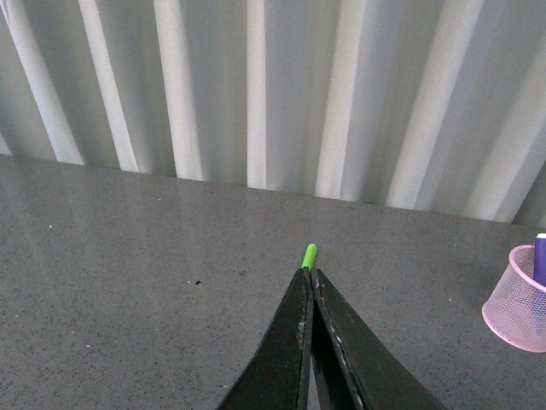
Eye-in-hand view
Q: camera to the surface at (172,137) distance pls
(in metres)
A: Approx. 0.693 metres.
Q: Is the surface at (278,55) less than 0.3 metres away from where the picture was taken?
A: No.
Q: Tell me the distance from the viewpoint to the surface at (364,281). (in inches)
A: Approx. 19.3 inches.
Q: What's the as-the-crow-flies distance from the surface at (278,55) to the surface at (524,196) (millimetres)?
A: Approx. 518 millimetres.
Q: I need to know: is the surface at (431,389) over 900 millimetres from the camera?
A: No.
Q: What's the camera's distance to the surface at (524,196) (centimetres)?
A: Approx. 62.8 centimetres.
